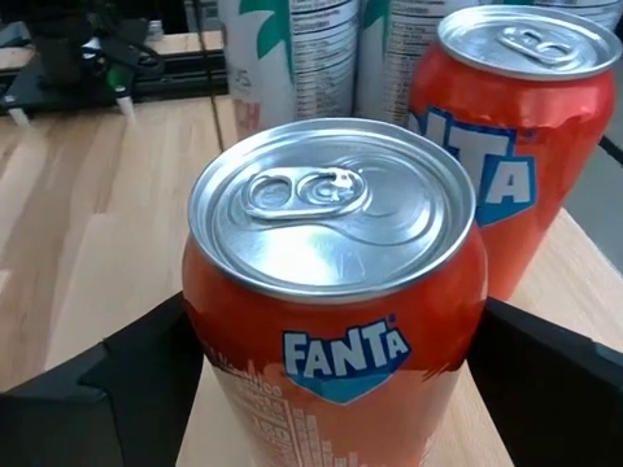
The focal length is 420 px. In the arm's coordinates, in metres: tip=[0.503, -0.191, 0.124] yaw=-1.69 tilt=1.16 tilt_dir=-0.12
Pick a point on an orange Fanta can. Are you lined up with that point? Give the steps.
Orange Fanta can: at (332, 286)
Going straight down, the gripper lands at: (343, 304)
Error right in the picture ≈ -0.005 m
Error up in the picture ≈ -0.023 m (measured in the arm's xy plane; from this camera angle, the point appears above the landing spot)
Picture right, in the arm's axes = (cos(yaw), sin(yaw)) = (cos(-1.69), sin(-1.69)) = (-0.119, -0.993)
Picture up, in the arm's axes = (-sin(yaw), cos(yaw)) = (0.993, -0.119)
Move = error right × picture right + error up × picture up = -0.005 × (-0.119, -0.993) + (-0.023) × (0.993, -0.119) = (-0.022, 0.008) m
New position = tip + move = (0.503, -0.191) + (-0.022, 0.008) = (0.481, -0.183) m
Distance to move = √((-0.022)² + 0.008²) = 0.023 m
Lined up (within 0.02 m)? 0.023 ≥ 0.02, so no
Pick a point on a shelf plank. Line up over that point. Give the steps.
Shelf plank: at (606, 305)
Going straight down, the gripper lands at: (343, 304)
Error right in the picture ≈ 0.137 m
Error up in the picture ≈ 0.058 m
Picture right, in the arm's axes = (cos(yaw), sin(yaw)) = (cos(-1.69), sin(-1.69)) = (-0.119, -0.993)
Picture up, in the arm's axes = (-sin(yaw), cos(yaw)) = (0.993, -0.119)
Move = error right × picture right + error up × picture up = 0.137 × (-0.119, -0.993) + 0.058 × (0.993, -0.119) = (0.041, -0.143) m
New position = tip + move = (0.503, -0.191) + (0.041, -0.143) = (0.544, -0.334) m
Distance to move = √(0.041² + (-0.143)²) = 0.149 m
Lined up to begin with (within 0.02 m)? 0.149 ≥ 0.02, so no
